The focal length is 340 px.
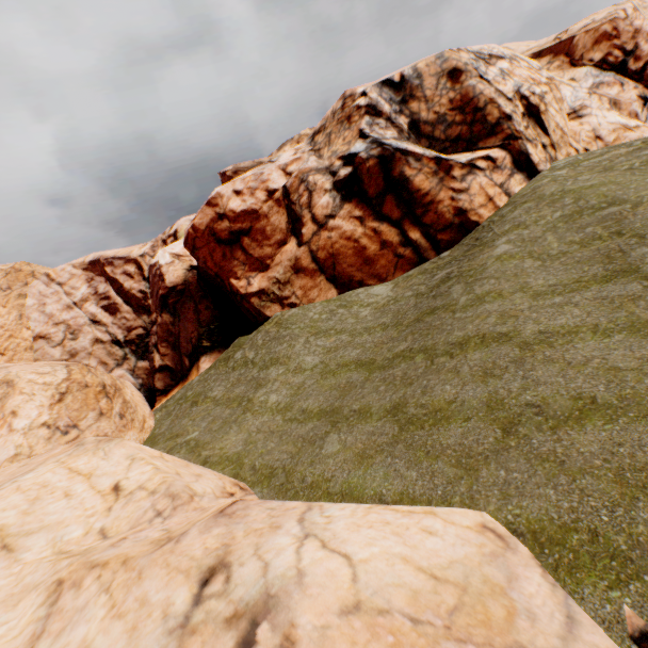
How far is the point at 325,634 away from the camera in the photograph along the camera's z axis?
402 centimetres

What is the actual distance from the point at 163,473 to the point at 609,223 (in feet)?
62.5

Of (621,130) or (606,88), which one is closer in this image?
(621,130)

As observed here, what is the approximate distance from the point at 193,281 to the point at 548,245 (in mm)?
28344

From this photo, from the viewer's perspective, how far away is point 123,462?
10378mm

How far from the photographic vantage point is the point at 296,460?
1169 cm

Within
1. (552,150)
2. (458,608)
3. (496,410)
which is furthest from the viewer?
(552,150)

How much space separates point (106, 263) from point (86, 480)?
1726 inches

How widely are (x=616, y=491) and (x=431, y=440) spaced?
3.99 meters

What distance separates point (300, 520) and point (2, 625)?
5.19m

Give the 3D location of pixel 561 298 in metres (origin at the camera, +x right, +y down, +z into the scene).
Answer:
(8.01, -0.84, 11.46)

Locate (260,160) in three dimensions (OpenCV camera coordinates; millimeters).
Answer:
(-8342, -21521, 45446)

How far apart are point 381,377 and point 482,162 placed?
1780cm

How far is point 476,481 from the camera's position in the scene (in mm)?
7398

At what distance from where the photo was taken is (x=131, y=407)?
68.7ft

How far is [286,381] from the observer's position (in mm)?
17778

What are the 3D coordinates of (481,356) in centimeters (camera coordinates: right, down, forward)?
(505, 105, 1089)

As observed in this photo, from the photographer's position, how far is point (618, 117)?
3074 centimetres

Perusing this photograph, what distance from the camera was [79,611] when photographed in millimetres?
5333

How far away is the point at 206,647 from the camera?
414cm

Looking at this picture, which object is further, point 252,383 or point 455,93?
point 455,93

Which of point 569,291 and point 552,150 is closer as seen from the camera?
point 569,291

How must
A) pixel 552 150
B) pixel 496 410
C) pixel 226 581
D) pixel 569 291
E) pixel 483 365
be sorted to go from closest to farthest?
pixel 226 581 → pixel 496 410 → pixel 483 365 → pixel 569 291 → pixel 552 150
